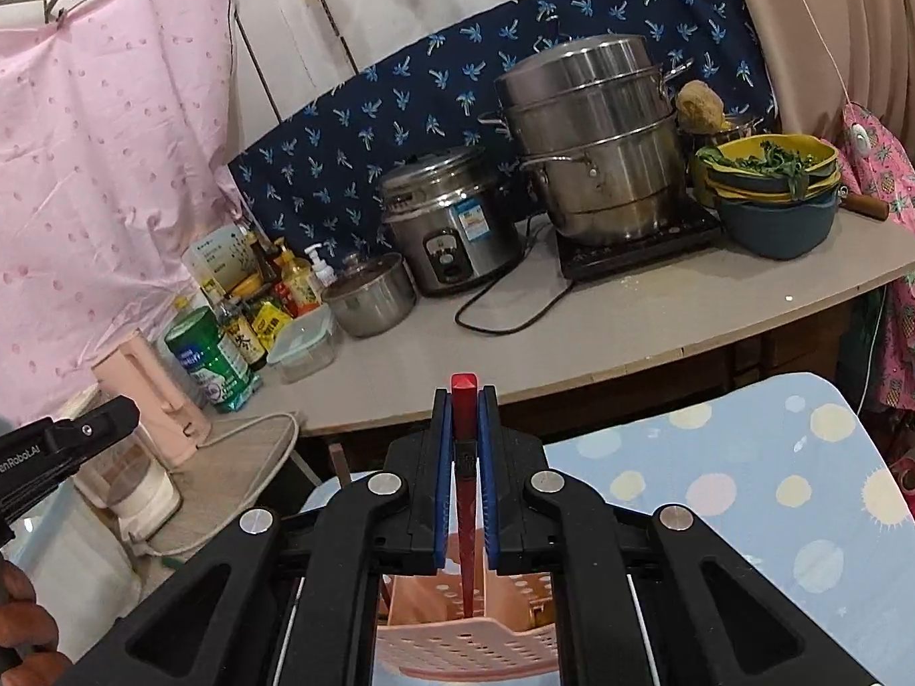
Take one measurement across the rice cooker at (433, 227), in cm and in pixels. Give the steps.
True size ≈ 23.2 cm
Endpoints: (394, 243), (504, 199)
Size in pixels = √((504 − 394)² + (243 − 199)²) = 118 px
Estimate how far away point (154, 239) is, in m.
0.815
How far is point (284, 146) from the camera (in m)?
1.008
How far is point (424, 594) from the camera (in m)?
0.243
